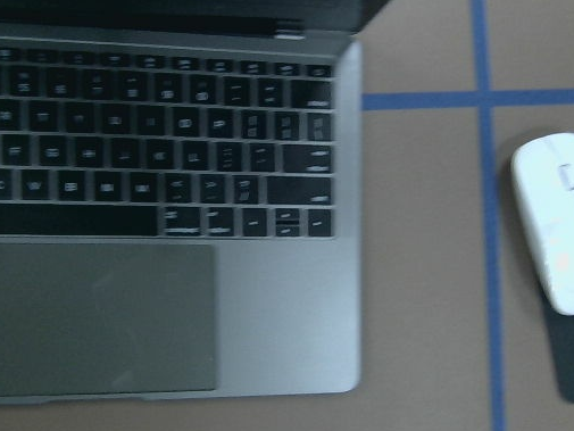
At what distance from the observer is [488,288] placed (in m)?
0.339

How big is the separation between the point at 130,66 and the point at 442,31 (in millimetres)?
188

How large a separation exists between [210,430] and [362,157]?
187mm

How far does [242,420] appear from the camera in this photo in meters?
0.315

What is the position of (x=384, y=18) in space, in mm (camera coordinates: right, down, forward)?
(59, -119, 320)

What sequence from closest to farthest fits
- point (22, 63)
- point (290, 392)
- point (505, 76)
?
point (22, 63) → point (290, 392) → point (505, 76)

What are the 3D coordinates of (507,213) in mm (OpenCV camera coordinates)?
(141, -1, 341)

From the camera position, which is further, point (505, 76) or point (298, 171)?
point (505, 76)

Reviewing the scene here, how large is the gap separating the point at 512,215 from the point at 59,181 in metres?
0.276

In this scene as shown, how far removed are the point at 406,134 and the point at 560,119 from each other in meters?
0.105

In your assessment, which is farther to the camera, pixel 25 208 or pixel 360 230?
pixel 360 230

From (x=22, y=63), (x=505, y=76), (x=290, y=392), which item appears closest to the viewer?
(x=22, y=63)

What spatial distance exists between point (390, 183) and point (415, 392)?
0.132 meters

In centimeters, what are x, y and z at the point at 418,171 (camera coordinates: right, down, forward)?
(8.1, -2.7, 32.8)

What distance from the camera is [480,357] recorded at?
0.339 meters

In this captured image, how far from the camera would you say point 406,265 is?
1.080 feet

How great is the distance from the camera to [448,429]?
33.7cm

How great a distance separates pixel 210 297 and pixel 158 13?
0.513 ft

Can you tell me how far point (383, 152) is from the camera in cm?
32.4

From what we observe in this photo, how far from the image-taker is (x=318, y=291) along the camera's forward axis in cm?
31.3

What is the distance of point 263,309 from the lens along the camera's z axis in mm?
308

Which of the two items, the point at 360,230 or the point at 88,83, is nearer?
the point at 88,83

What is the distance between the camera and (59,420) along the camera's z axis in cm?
29.8
